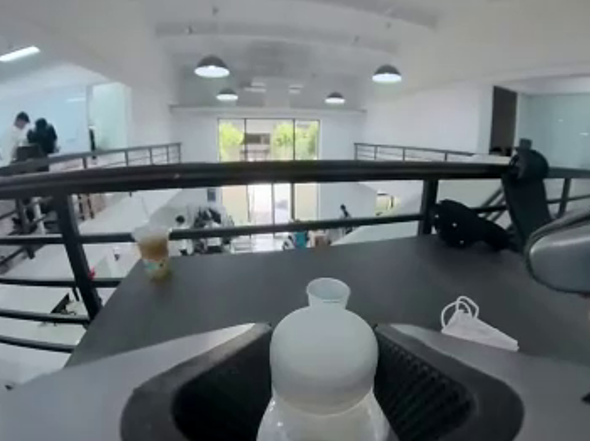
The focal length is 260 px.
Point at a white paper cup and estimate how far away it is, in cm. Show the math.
Location: (326, 290)
Endpoints: (307, 291), (349, 293)
Apparent size = √((349 - 307)² + (293 - 291)²) = 42 px
Real size ≈ 7.7 cm
Distance = focal length × real size / apparent size = 260 × 7.7 / 42 = 47.7 cm
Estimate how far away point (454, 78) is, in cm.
456.9
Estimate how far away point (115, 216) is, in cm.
334.6
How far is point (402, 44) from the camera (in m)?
5.623
